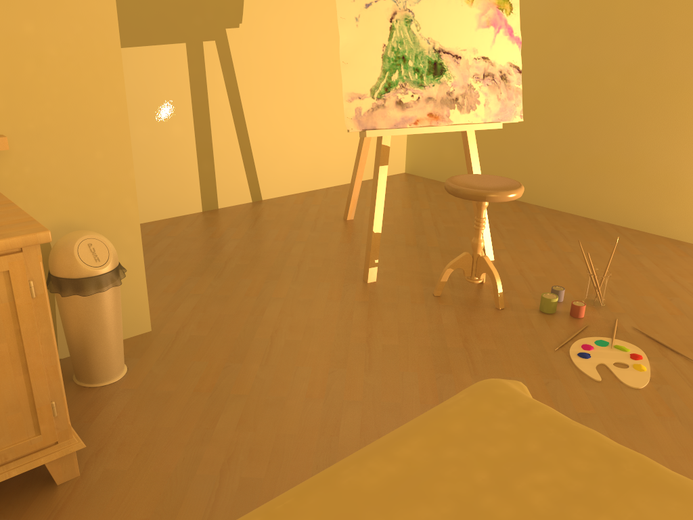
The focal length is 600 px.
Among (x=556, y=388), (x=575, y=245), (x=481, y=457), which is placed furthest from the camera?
(x=575, y=245)

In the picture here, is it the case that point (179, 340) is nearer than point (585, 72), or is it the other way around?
point (179, 340)

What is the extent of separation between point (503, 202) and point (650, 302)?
174 centimetres

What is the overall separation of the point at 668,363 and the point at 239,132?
294 centimetres

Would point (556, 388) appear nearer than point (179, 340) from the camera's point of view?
Yes

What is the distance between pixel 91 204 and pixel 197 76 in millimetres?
1877

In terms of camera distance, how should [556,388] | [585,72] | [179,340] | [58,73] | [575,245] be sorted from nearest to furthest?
[58,73], [556,388], [179,340], [575,245], [585,72]

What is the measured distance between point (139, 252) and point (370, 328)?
98 centimetres

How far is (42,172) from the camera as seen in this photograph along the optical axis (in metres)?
2.02

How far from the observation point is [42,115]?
1.97m

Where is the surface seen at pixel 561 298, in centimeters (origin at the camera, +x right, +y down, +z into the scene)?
(101, 18, 281)

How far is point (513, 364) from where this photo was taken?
2.28m

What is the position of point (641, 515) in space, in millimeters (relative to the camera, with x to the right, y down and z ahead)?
(494, 428, 1006)

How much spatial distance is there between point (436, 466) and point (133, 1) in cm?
324

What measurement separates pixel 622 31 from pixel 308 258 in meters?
2.39

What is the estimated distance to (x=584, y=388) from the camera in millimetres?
2131

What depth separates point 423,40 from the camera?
9.39 feet

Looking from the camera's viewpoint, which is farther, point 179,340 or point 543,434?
point 179,340

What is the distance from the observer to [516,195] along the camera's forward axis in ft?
8.40

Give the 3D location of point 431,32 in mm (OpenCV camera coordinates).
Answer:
(407, -1088, 2876)

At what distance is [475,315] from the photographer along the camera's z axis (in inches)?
105

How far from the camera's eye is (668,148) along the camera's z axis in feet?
11.9

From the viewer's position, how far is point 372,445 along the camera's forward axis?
46.2 inches
